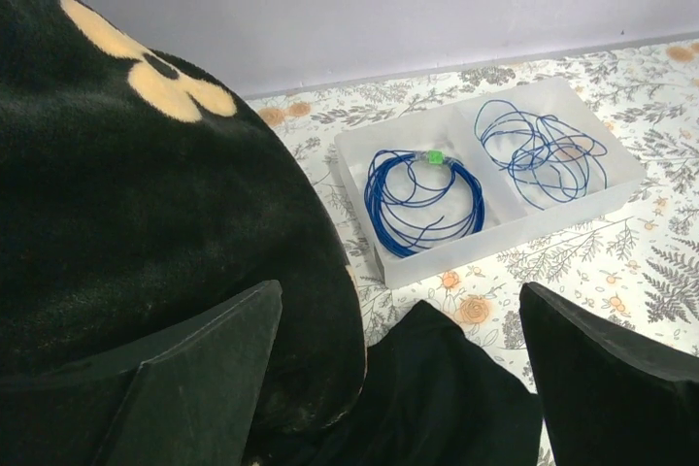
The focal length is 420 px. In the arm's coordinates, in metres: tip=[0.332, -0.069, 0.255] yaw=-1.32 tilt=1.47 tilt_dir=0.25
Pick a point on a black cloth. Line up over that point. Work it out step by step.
Black cloth: pixel (449, 389)
Going straight down, the gripper lands at: (403, 416)
Offset right in the image ≈ 0.038 m
Offset up in the image ≈ 0.021 m
Image right, in the arm's axes = (cos(yaw), sin(yaw)) = (cos(-1.32), sin(-1.32)) = (0.248, -0.969)
Image up, in the arm's axes = (-sin(yaw), cos(yaw)) = (0.969, 0.248)
Move = offset right × image right + offset up × image up = 0.038 × (0.248, -0.969) + 0.021 × (0.969, 0.248) = (0.030, -0.032) m
New position = tip + move = (0.332, -0.069) + (0.030, -0.032) = (0.362, -0.101) m
Length of the move = √(0.030² + (-0.032)²) = 0.044 m
Lined up to begin with (within 0.02 m)? 0.044 ≥ 0.02, so no
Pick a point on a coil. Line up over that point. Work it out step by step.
Coil: pixel (423, 194)
Going straight down, the gripper lands at: (403, 416)
Offset right in the image ≈ 0.023 m
Offset up in the image ≈ 0.238 m
Image right, in the arm's axes = (cos(yaw), sin(yaw)) = (cos(-1.32), sin(-1.32)) = (0.248, -0.969)
Image up, in the arm's axes = (-sin(yaw), cos(yaw)) = (0.969, 0.248)
Move = offset right × image right + offset up × image up = 0.023 × (0.248, -0.969) + 0.238 × (0.969, 0.248) = (0.236, 0.037) m
New position = tip + move = (0.332, -0.069) + (0.236, 0.037) = (0.568, -0.032) m
Length of the move = √(0.236² + 0.037²) = 0.239 m
Lined up to begin with (within 0.02 m)? 0.239 ≥ 0.02, so no
